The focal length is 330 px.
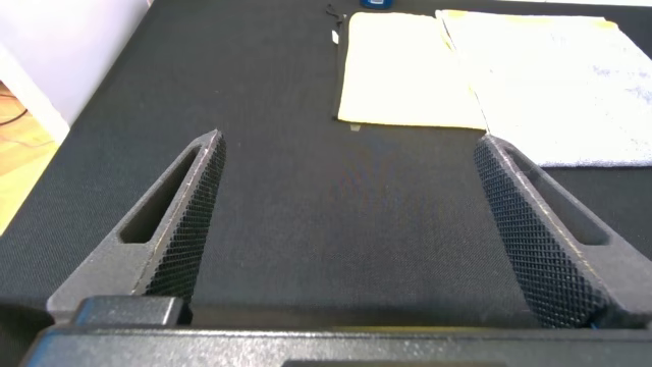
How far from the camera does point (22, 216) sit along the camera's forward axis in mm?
329

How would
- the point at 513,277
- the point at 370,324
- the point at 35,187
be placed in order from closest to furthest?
1. the point at 370,324
2. the point at 513,277
3. the point at 35,187

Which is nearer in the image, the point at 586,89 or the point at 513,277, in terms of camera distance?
the point at 513,277

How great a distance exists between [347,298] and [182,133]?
0.944 feet

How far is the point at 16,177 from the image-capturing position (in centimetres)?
103.4

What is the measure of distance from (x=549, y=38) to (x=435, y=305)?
540 mm

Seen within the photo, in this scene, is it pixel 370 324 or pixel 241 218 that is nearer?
pixel 370 324

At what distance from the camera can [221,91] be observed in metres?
0.478

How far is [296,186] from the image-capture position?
0.372 m

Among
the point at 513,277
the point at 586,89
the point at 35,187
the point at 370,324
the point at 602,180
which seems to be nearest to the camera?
the point at 370,324

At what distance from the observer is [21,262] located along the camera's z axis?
0.299 metres

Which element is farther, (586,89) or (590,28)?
(590,28)

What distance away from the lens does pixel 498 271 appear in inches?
12.47

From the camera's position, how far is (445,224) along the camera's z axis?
1.141 ft

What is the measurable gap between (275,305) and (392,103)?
31.0cm

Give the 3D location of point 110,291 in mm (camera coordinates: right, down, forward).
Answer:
(-45, 23, 69)

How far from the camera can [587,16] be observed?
2.028 feet

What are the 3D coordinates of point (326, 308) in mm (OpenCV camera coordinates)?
(6, 111, 288)

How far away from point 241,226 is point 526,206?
0.920ft

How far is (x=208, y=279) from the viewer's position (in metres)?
0.298

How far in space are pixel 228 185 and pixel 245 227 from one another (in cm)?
6.1

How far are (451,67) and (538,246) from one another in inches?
19.29

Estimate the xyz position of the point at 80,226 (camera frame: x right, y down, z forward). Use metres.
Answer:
(-0.238, 0.045, 0.325)
